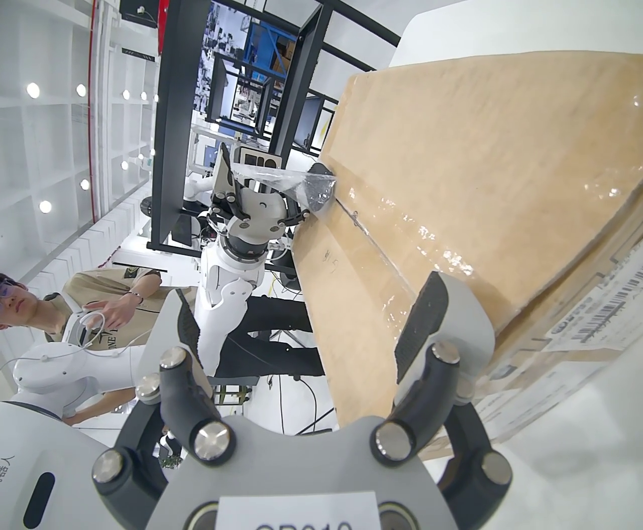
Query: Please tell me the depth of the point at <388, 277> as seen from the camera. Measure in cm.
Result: 15.6 centimetres
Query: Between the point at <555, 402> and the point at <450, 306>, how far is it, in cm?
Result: 19.2 centimetres
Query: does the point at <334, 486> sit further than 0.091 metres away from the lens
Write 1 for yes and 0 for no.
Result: 0
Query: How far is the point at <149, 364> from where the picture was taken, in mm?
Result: 80 millimetres
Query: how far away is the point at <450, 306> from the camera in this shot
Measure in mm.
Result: 80 millimetres
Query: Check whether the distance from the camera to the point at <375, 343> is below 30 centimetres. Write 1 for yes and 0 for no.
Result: 1
